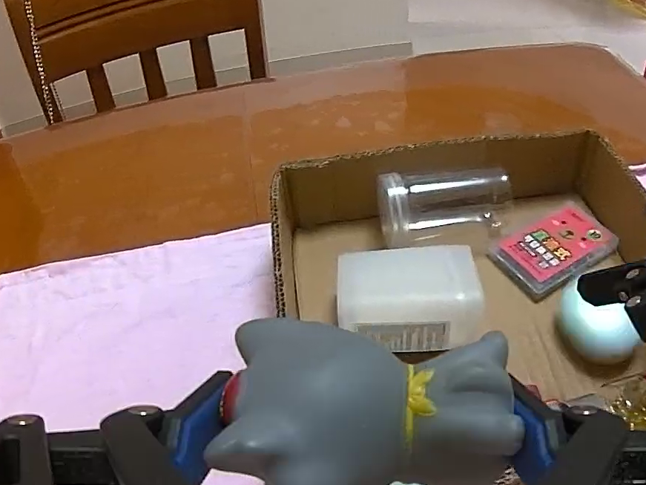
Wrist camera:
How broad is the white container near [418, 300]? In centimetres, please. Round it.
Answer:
8 cm
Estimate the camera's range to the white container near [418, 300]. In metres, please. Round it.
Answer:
0.31 m
